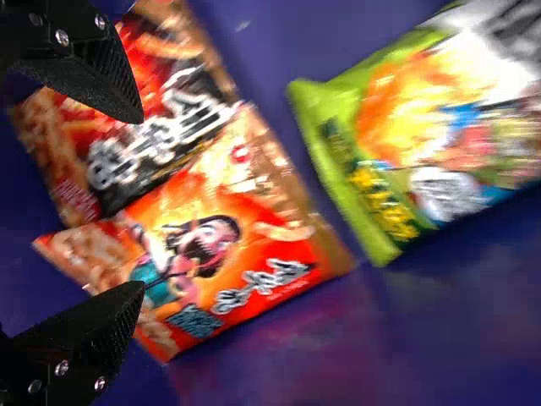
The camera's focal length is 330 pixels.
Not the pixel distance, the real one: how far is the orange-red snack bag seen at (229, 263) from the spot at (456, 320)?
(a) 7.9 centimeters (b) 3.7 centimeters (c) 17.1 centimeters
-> c
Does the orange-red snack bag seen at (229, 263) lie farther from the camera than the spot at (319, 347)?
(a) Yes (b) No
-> a
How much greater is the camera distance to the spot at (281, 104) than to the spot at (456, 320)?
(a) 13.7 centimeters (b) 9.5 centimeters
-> a
